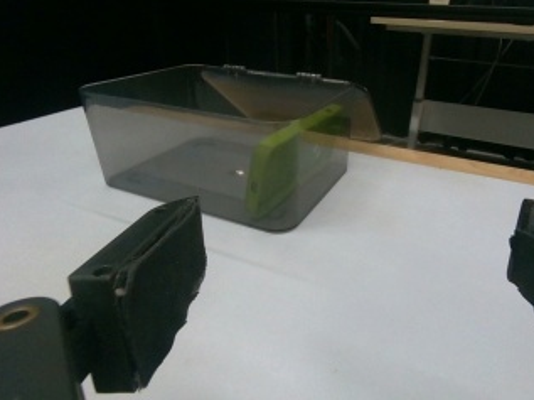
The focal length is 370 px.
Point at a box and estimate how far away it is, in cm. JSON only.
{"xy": [229, 134], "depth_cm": 28.5}
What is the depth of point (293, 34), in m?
1.571
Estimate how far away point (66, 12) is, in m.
1.007
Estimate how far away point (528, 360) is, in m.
0.209
